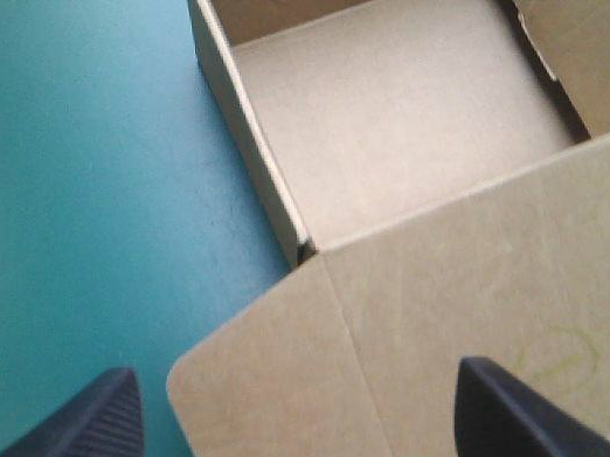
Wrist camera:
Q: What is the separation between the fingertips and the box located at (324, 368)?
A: roughly 189 mm
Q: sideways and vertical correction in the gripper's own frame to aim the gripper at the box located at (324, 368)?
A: right 17 mm and down 95 mm
